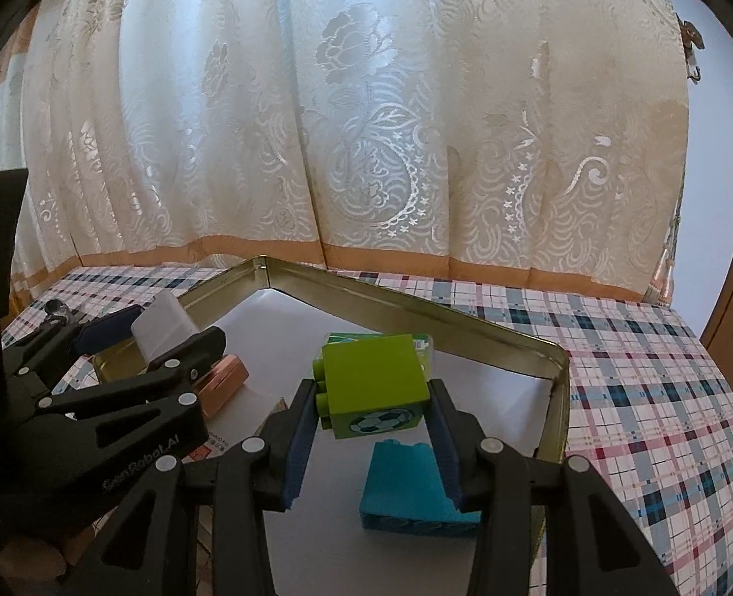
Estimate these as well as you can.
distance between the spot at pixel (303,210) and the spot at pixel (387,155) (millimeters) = 115
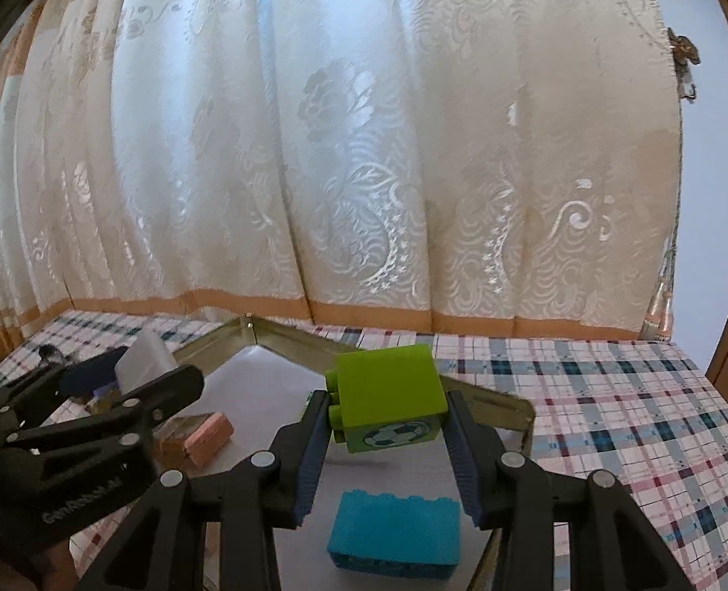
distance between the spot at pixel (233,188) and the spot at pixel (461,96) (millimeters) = 264
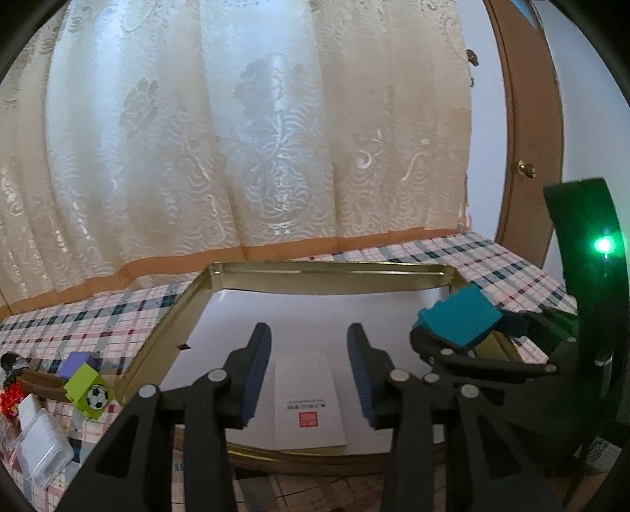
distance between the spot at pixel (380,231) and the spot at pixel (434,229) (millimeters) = 145
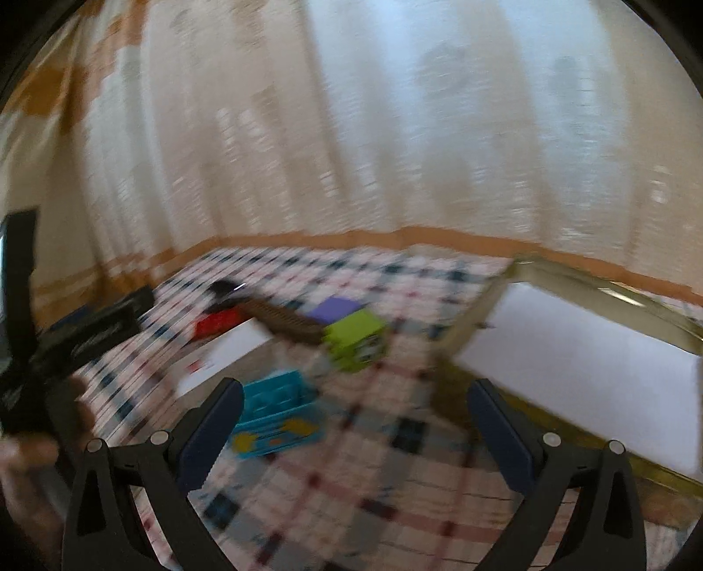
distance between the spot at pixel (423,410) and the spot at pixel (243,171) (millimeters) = 469
